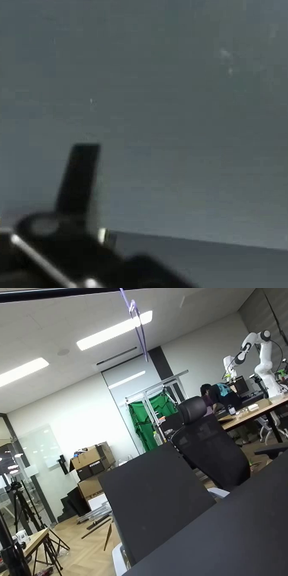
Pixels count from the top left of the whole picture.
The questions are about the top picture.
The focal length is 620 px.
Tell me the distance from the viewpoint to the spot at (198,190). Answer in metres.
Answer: Its depth is about 0.817 m.
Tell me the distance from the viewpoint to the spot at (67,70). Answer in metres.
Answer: Its depth is about 0.726 m.
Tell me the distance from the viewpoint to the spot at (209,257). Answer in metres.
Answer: Its depth is about 1.093 m.
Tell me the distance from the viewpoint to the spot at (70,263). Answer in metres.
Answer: Its depth is about 0.107 m.
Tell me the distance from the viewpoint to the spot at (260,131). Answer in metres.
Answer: Its depth is about 0.752 m.
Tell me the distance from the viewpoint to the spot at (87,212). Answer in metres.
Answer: Its depth is about 0.128 m.
